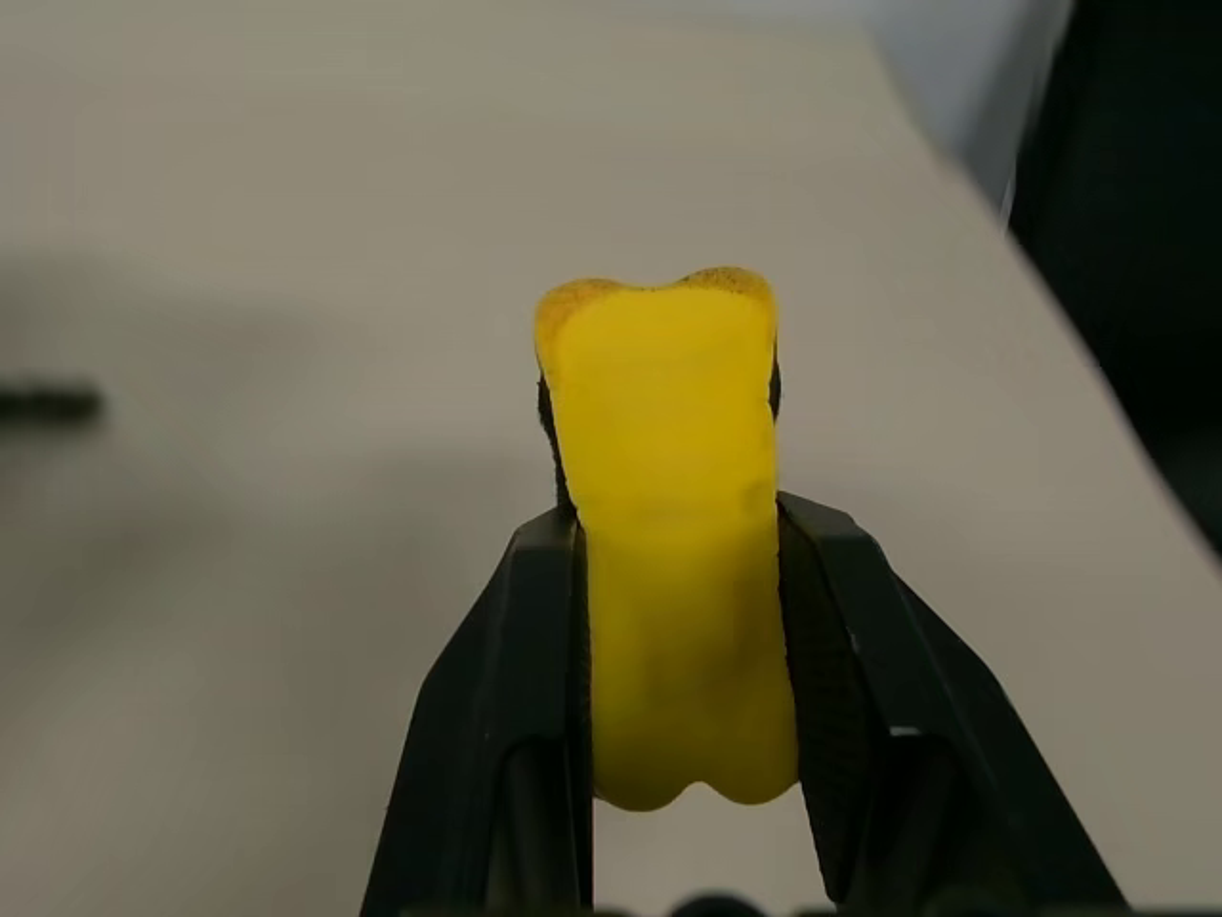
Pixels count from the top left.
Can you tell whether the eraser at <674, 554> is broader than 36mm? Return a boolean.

False

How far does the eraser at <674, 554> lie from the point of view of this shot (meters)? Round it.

0.09m.

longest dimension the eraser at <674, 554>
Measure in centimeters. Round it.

6cm.

